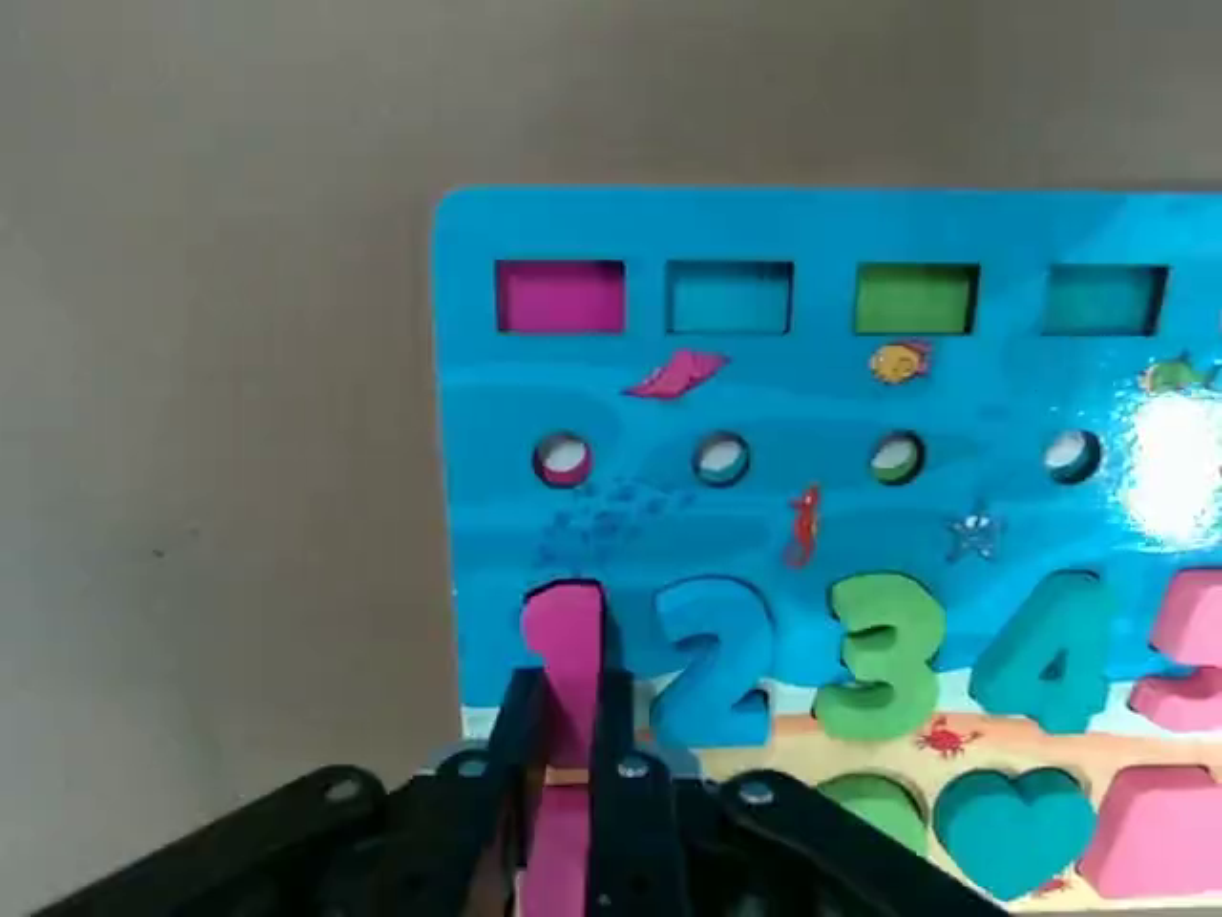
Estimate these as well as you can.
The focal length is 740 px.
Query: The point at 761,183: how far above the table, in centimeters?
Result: 0.0 centimeters
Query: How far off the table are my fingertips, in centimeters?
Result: 2.0 centimeters
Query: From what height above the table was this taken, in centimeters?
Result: 15.6 centimeters
